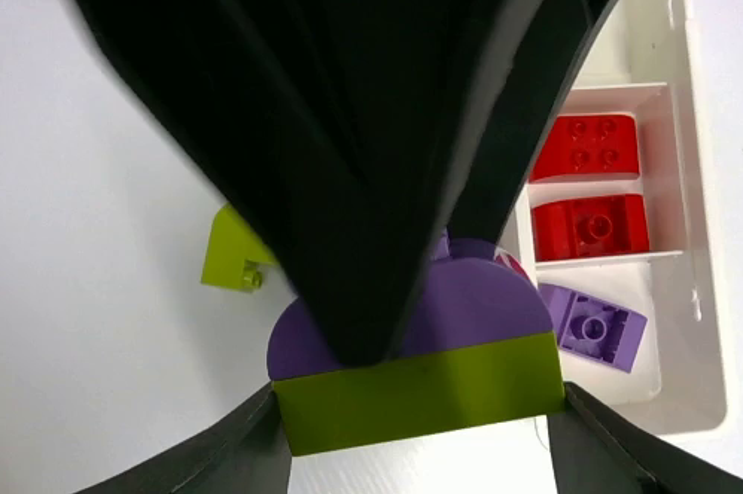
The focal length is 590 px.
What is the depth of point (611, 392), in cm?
32.7
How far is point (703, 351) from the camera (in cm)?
28.7
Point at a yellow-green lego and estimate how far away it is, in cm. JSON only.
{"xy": [236, 258], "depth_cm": 28.4}
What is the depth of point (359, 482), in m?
0.32
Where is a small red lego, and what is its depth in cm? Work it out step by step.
Location: (582, 228)
Edges: (587, 199), (592, 257)
Size in pixels = √((592 - 587)² + (257 - 199)²) = 58 px
Physical size ≈ 3.1 cm
Distance = focal length · physical size / size in pixels = 590 · 3.1 / 58 = 31.5 cm
